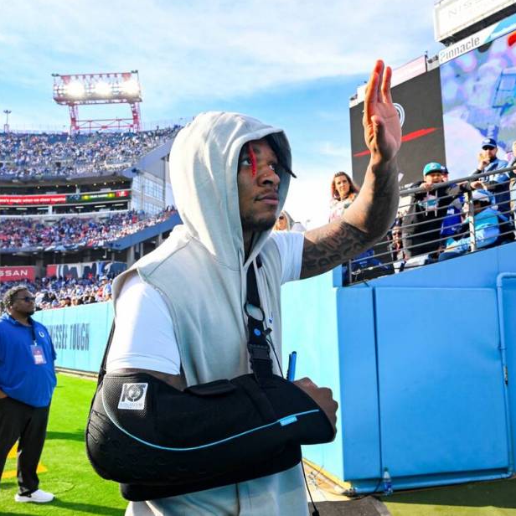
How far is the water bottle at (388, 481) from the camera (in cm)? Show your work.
Edge pixels: (385, 467), (388, 495)
True span: about 27.6 cm
Span in the image = sqrt((388 - 385)^2 + (495 - 467)^2) = 28 px
Focal length: about 510 px
Distance = focal length * true span / span in the image = 510 * 27.6 / 28 = 502.7 cm
